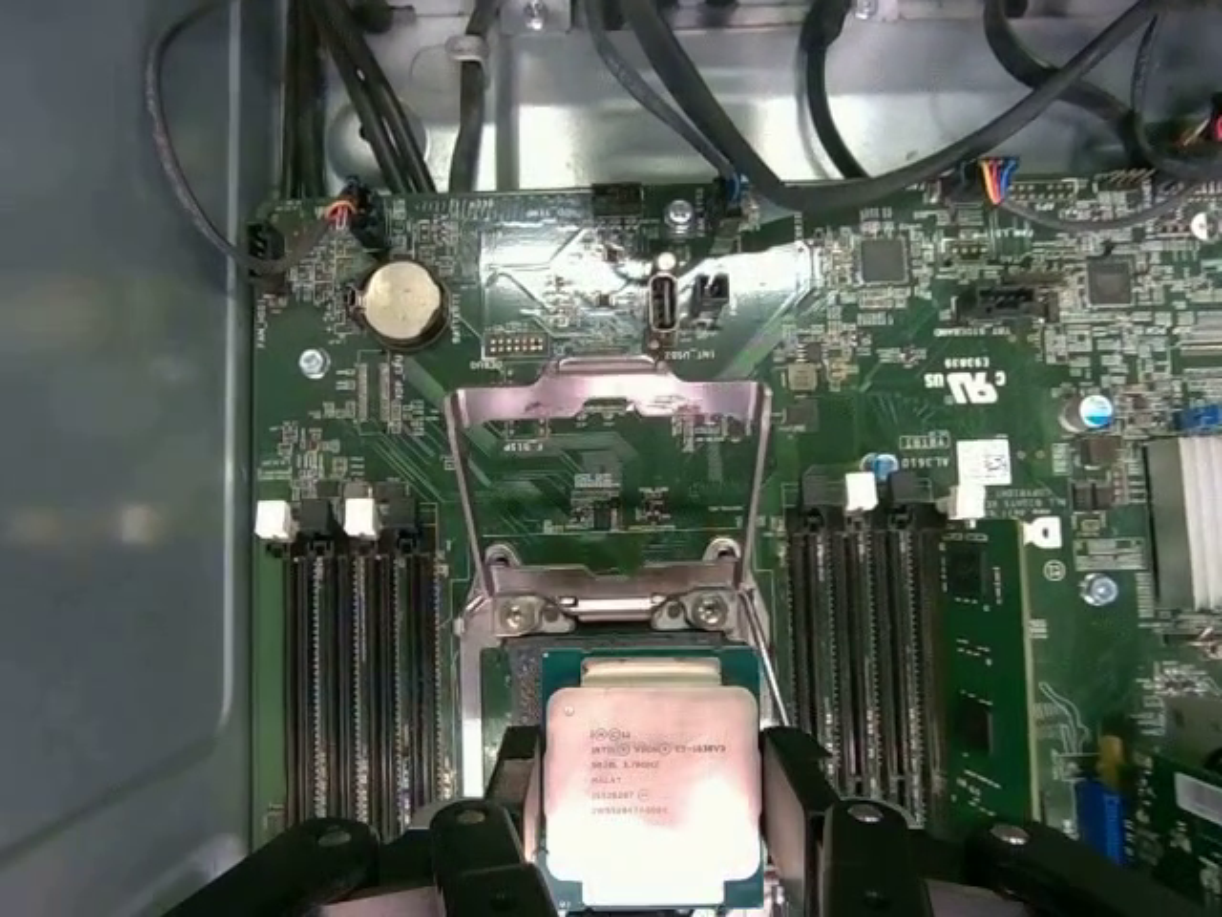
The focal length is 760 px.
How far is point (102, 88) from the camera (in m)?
0.142
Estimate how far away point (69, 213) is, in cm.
13.2
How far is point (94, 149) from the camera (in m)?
0.139
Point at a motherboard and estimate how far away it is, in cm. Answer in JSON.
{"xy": [881, 421], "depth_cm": 19.1}
